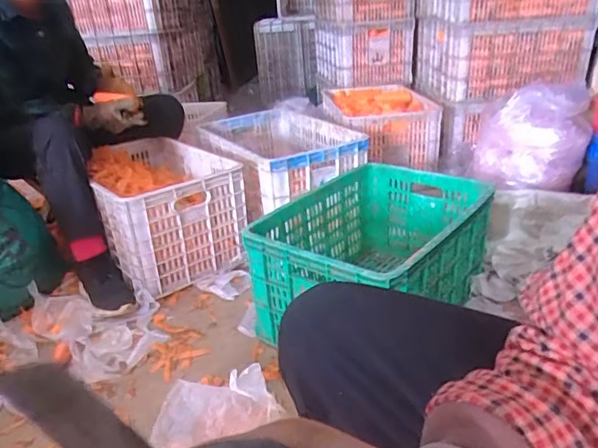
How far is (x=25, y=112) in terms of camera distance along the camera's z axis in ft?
4.388

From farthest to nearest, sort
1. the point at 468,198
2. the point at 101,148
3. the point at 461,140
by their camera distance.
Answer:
the point at 461,140, the point at 101,148, the point at 468,198

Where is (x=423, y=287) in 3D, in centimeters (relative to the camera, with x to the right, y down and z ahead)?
(23.0, 11.7, 91.9)

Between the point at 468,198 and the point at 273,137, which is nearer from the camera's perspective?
the point at 468,198

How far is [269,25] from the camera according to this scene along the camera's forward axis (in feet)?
9.071

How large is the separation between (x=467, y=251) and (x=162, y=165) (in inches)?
42.22

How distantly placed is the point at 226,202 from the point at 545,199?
80.0 centimetres

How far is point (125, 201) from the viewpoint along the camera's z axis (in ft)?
3.707

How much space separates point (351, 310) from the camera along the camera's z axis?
466mm

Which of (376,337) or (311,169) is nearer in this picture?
(376,337)

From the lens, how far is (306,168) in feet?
4.495

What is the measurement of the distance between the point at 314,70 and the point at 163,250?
5.893 ft

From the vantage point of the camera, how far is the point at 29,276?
1.188 meters

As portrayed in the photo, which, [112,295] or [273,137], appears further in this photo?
[273,137]

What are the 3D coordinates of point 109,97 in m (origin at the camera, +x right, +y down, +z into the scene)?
(-0.551, -0.369, 1.450)

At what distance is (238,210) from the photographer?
1.338 metres

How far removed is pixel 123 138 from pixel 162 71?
87.6cm

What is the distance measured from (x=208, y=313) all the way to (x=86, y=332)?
272mm

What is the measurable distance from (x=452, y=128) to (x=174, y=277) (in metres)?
1.088

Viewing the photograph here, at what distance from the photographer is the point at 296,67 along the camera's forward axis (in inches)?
111.36

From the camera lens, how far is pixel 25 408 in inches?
6.19

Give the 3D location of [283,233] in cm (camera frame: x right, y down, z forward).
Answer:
(-3.3, 2.1, 109.3)

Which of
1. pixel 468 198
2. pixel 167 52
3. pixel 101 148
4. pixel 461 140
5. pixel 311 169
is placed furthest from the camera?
pixel 167 52
